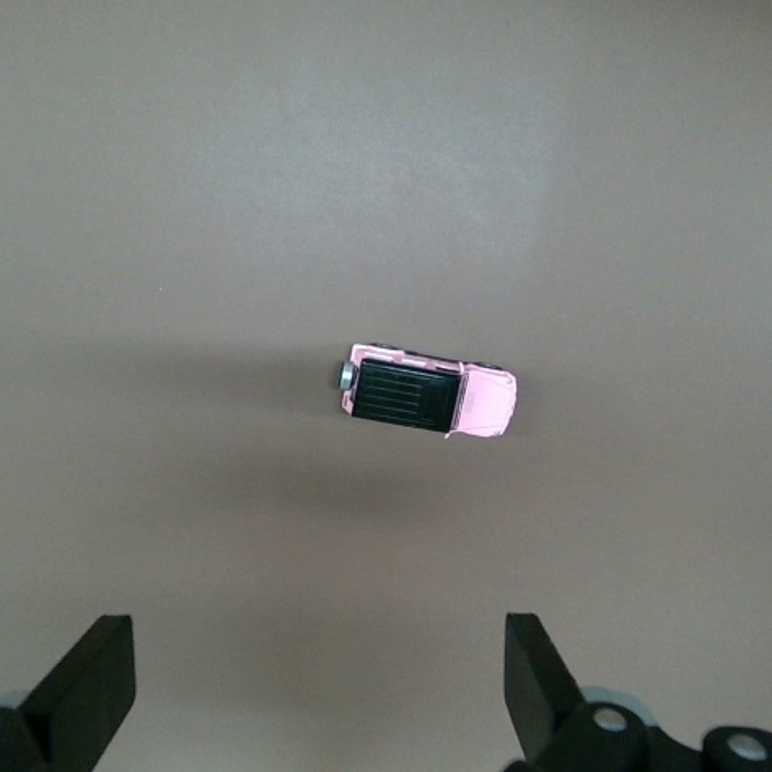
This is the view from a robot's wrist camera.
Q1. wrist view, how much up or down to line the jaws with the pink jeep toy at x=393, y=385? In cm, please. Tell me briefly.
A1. 4.1cm up.

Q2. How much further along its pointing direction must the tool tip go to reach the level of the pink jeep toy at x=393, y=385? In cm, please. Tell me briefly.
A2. Approximately 27.2cm.

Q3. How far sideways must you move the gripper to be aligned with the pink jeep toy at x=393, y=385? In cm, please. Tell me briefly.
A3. Approximately 3.2cm to the right.

